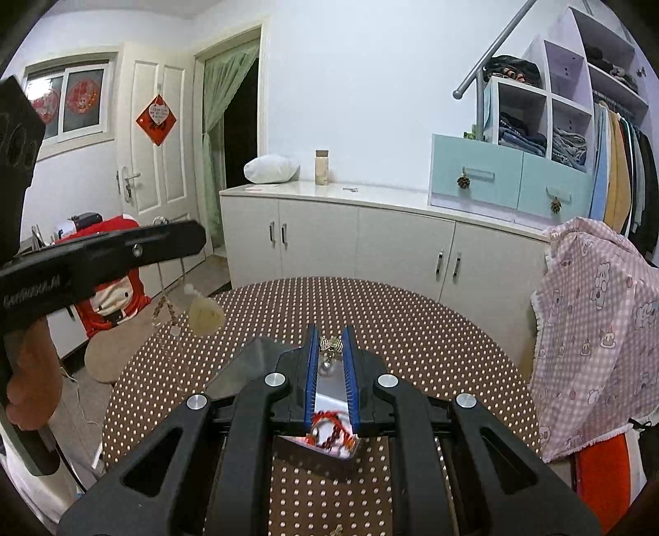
(1) Camera distance of the spot at (174,444)?
Solution: 50 mm
(2) Along the viewing direction, how far away is the spot at (541,339)?
Solution: 703 mm
(3) So how far away from us is the spot at (455,276) in this picture?
Solution: 895 mm
(4) Which object lies further away from the lens, the spot at (180,139) or the spot at (501,123)?
Solution: the spot at (180,139)
(5) The spot at (194,455) vs the spot at (213,406), which is nearer the lens?
Solution: the spot at (194,455)
